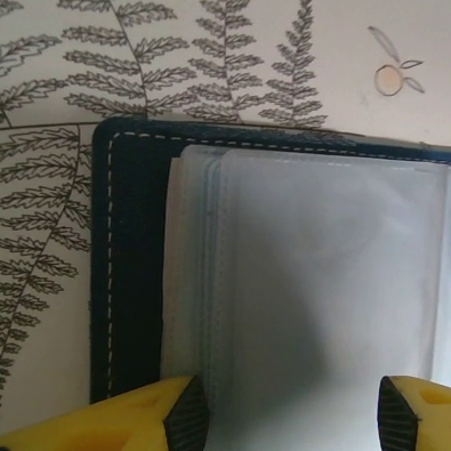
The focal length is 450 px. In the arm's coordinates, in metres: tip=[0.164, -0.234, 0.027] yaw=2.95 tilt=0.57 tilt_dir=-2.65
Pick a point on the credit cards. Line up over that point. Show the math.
Credit cards: at (325, 267)
Going straight down, the gripper lands at: (279, 384)
Error right in the picture ≈ 0.011 m
Error up in the picture ≈ 0.026 m
Picture right, in the arm's axes = (cos(yaw), sin(yaw)) = (cos(2.95), sin(2.95)) = (-0.982, 0.190)
Picture up, in the arm's axes = (-sin(yaw), cos(yaw)) = (-0.190, -0.982)
Move = error right × picture right + error up × picture up = 0.011 × (-0.982, 0.190) + 0.026 × (-0.190, -0.982) = (-0.016, -0.023) m
Goal = tip + move = (0.164, -0.234) + (-0.016, -0.023) = (0.148, -0.257) m
Distance to move = √((-0.016)² + (-0.023)²) = 0.028 m
Lined up to begin with (within 0.02 m)? 0.028 ≥ 0.02, so no
